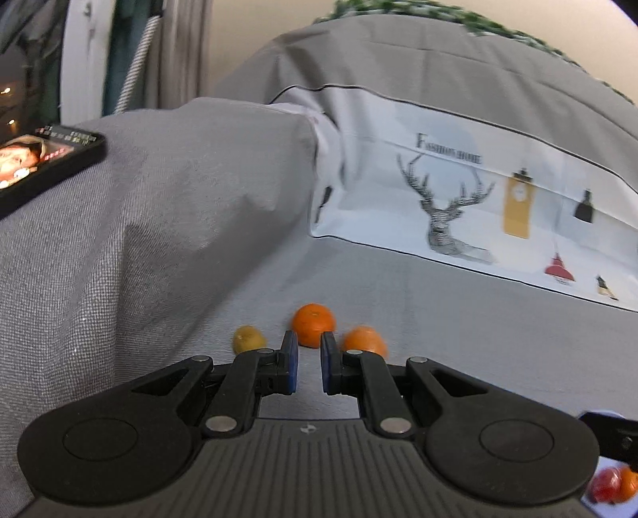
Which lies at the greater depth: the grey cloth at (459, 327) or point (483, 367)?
the grey cloth at (459, 327)
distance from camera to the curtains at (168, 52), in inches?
18.9 in
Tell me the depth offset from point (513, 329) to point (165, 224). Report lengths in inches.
-5.9 in
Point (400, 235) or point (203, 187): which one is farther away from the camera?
point (400, 235)
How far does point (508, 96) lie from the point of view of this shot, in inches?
15.7 in
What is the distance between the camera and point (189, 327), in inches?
7.4 in
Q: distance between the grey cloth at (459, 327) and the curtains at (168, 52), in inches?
29.6 in
